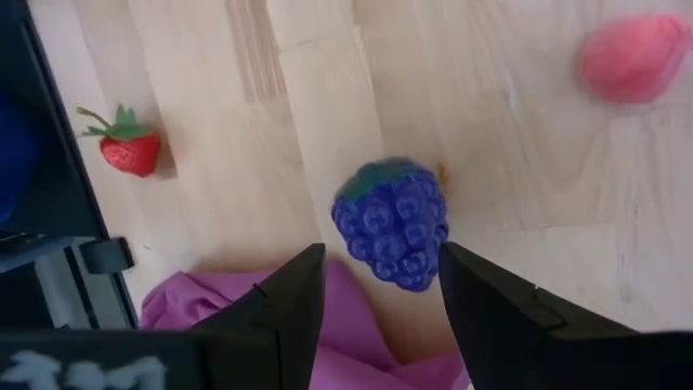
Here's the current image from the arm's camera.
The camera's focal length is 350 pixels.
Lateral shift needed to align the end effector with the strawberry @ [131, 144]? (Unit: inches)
About 5.5 in to the left, I think.

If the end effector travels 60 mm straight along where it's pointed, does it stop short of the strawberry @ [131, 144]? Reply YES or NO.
YES.

